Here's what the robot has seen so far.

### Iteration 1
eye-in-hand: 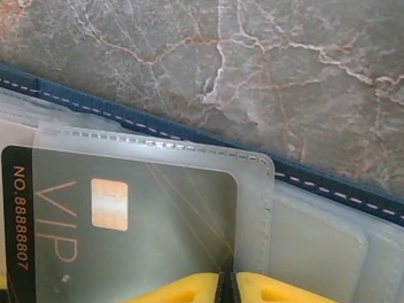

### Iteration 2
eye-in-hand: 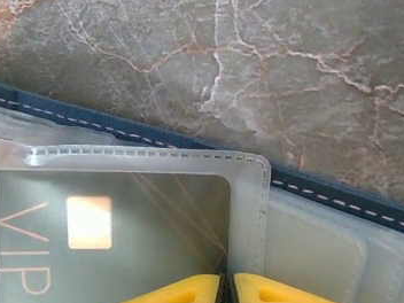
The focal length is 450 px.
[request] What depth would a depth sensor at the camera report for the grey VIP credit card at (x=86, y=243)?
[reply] 9.2 cm
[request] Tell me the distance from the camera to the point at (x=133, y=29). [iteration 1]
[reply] 9.9 cm
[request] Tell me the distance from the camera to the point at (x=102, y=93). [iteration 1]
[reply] 10.7 cm
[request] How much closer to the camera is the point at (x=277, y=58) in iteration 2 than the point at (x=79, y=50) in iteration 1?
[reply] 2.2 cm
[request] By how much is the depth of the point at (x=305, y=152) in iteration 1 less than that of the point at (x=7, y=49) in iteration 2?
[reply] 2.7 cm
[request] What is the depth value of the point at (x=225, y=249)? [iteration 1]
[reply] 9.4 cm
